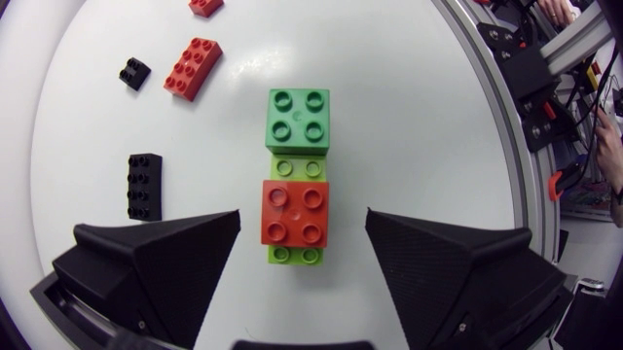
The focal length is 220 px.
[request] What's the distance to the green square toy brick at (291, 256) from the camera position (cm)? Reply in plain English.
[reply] It's roughly 11.0 centimetres from the lens.
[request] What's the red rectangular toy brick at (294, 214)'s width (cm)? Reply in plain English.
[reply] Maybe 3.1 centimetres.
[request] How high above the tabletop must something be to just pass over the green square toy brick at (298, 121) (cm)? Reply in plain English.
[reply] It reaches 8.0 centimetres.
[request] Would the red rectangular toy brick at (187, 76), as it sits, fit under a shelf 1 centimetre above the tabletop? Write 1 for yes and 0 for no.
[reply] 0
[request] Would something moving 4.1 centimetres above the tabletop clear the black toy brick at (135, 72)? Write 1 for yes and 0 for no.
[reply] 1
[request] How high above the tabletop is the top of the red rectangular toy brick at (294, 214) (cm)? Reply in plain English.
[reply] It reaches 7.9 centimetres.
